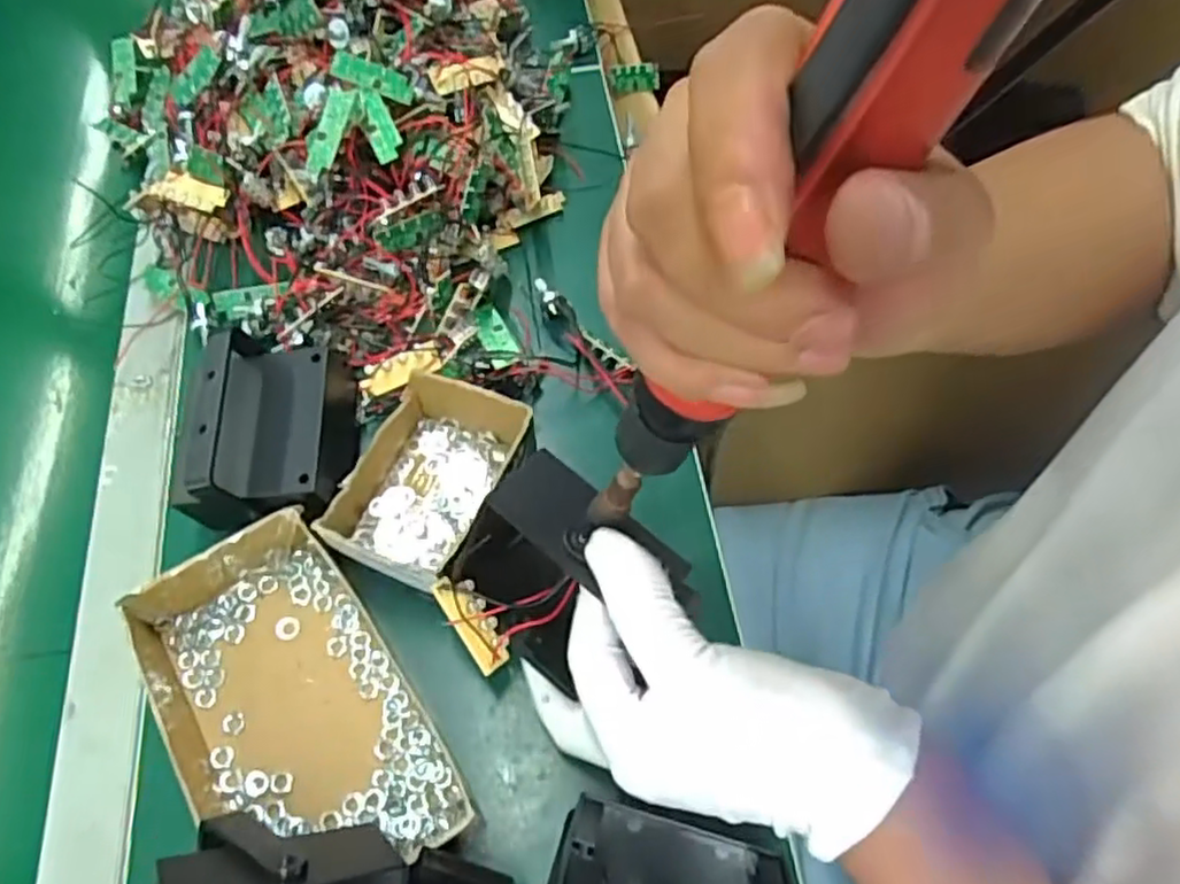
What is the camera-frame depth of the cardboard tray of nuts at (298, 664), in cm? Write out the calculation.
Edges: (227, 537), (413, 862)
Real size across the line of sight ≈ 17.5 cm
Apparent size = √((413 − 227)² + (862 − 537)²) = 374 px
Focal length ≈ 790 px
Distance from the camera = focal length × real size / apparent size = 790 × 17.5 / 374 = 37.0 cm
